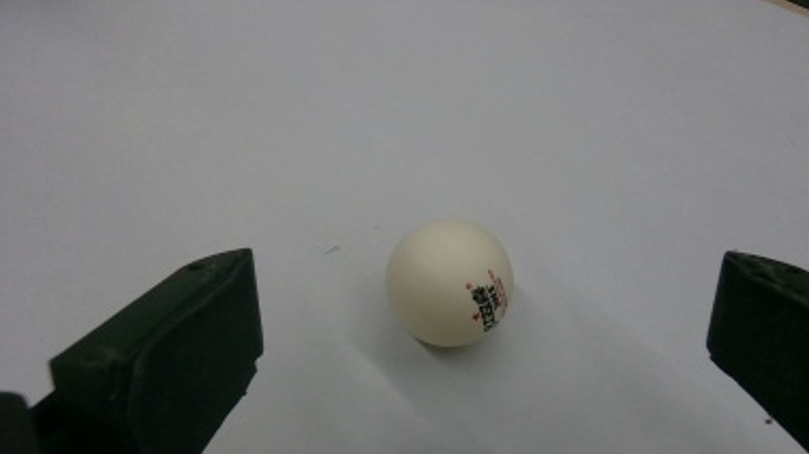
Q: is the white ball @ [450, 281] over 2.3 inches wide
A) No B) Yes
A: A) No
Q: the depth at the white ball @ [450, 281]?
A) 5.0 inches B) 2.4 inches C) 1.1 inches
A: A) 5.0 inches
